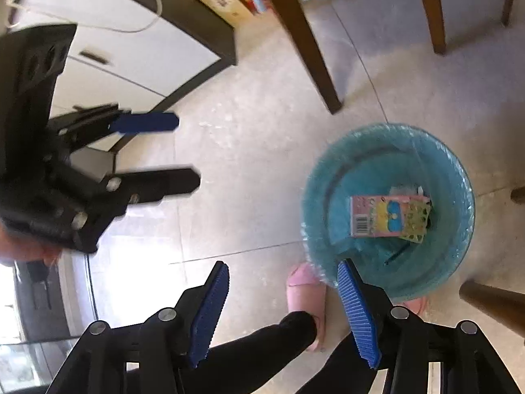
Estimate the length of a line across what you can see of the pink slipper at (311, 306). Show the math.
Actual size ≈ 9.2 cm
Edge pixels: (288, 306), (325, 306)
Size in pixels = 325 - 288 = 37 px
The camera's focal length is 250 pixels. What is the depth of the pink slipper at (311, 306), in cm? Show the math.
Distance = focal length · actual size / size in pixels = 250 · 9.2 / 37 = 62.2 cm
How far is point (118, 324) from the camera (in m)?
1.184
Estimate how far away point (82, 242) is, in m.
0.077
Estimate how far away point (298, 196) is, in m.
0.674
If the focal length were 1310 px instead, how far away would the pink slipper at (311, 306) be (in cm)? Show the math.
Distance = focal length · actual size / size in pixels = 1310 · 9.2 / 37 = 325.7 cm
